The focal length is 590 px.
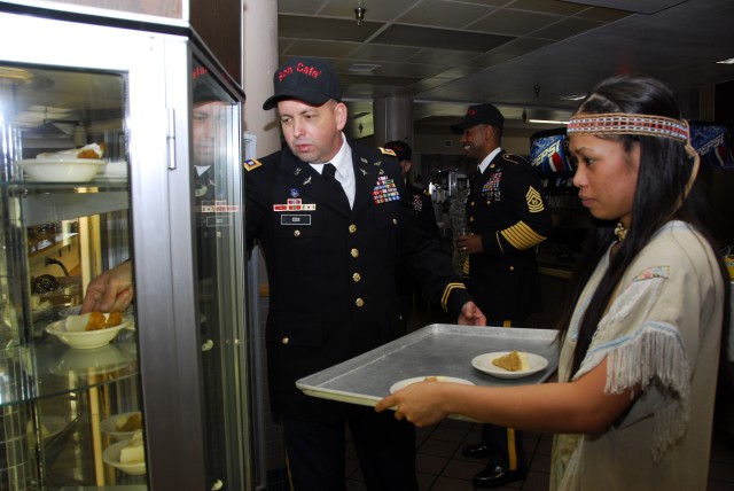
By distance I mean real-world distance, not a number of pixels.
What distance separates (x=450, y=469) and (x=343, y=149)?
1843mm

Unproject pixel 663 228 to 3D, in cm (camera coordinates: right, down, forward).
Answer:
(52, -3, 104)

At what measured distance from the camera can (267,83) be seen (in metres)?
2.75

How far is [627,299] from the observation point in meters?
1.00

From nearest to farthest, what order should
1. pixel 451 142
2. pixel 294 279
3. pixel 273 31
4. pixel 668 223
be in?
pixel 668 223
pixel 294 279
pixel 273 31
pixel 451 142

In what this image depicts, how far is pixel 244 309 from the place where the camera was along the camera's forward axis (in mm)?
1428

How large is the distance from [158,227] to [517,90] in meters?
9.09

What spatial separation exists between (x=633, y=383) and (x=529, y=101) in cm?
1010

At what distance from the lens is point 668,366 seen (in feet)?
3.13

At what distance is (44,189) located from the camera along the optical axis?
1.10 m

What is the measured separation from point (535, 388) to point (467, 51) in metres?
6.37

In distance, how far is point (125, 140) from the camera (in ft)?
3.14

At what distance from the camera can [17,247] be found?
3.65 feet

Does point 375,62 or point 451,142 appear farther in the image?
point 451,142

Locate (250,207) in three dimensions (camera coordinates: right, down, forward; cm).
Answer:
(-36, -12, 181)

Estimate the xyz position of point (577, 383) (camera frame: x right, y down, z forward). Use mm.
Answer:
(365, 240, 1025)

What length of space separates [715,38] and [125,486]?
7266mm

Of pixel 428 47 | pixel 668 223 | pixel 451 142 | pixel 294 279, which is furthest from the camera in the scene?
pixel 451 142

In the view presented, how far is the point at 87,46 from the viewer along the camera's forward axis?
2.96 feet

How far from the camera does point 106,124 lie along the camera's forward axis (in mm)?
1066

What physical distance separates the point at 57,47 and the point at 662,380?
1.08 meters

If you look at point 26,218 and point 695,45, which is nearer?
point 26,218

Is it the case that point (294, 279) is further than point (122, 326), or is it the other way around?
point (294, 279)
